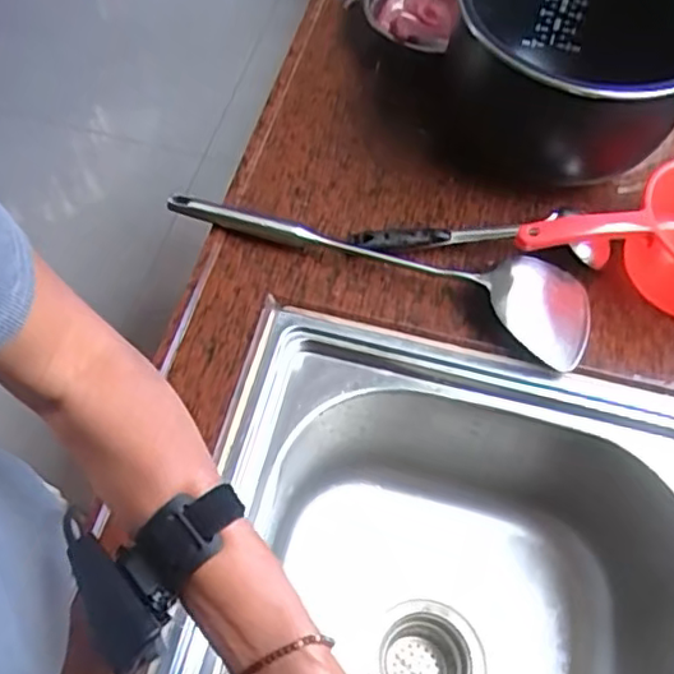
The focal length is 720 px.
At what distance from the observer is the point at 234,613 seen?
0.35 metres

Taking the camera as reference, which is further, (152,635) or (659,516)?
(659,516)

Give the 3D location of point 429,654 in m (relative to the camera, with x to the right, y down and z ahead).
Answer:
(0.093, 0.319, 0.726)

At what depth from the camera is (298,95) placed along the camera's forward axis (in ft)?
2.48

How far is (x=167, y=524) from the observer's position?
358mm

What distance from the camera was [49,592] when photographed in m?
0.41

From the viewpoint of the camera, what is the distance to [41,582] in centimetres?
40.7

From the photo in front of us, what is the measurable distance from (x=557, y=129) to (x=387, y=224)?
16.8 cm

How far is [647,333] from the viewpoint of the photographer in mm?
636

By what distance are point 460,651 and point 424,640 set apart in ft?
0.13

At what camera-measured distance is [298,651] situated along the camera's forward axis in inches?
13.52

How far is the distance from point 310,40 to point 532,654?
0.69 m

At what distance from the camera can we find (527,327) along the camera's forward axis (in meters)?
0.61

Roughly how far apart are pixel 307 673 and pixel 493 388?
33.6 centimetres

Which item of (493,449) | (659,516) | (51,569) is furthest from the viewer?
(493,449)

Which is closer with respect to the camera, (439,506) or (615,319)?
(615,319)

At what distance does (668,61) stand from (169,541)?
2.230ft

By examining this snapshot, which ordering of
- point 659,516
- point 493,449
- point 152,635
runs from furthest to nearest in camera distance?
point 493,449 → point 659,516 → point 152,635

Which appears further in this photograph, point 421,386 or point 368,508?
point 368,508

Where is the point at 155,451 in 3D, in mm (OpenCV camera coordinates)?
(-94, 59, 366)

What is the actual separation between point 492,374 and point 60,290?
0.38 m

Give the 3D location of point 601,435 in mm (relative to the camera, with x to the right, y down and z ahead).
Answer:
(225, 84, 617)

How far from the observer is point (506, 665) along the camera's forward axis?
2.256ft
